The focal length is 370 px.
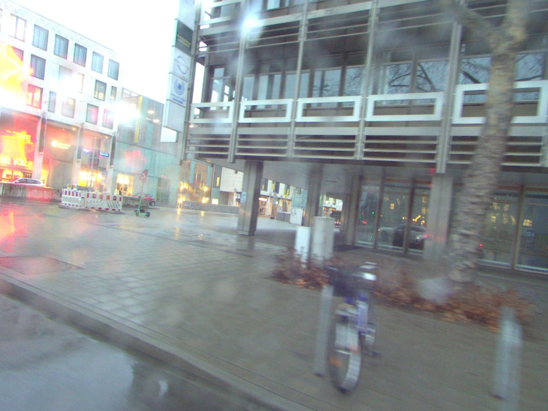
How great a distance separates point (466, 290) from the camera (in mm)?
7052

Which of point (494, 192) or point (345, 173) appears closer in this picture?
point (494, 192)

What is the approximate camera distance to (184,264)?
7786mm

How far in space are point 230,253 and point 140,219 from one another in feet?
32.5

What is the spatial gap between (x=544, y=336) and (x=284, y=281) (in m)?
4.32

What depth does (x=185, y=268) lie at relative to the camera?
7406 mm

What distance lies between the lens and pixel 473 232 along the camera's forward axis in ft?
23.0

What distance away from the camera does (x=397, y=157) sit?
1264 cm

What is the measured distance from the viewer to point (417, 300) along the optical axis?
6616mm

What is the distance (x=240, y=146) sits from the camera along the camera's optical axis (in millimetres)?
14992

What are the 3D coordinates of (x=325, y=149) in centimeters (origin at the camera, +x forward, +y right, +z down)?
(1263, 174, -182)

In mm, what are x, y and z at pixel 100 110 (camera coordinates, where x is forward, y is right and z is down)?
(52357, -25003, -13166)

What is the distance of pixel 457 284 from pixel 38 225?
12336 mm

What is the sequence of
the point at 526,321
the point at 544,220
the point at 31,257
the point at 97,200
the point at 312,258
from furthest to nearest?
the point at 544,220 → the point at 97,200 → the point at 312,258 → the point at 31,257 → the point at 526,321

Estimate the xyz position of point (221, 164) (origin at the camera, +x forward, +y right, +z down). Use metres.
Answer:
(18.12, -2.63, -1.95)

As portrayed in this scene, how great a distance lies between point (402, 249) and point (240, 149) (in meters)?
7.86

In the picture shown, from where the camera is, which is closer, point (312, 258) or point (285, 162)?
point (312, 258)

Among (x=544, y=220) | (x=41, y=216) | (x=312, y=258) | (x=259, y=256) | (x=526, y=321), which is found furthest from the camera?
(x=544, y=220)

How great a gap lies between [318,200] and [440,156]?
35.6 ft

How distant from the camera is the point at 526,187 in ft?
44.7

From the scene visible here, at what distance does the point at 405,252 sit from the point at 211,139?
29.9 feet

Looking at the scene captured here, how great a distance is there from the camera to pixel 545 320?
22.5 feet
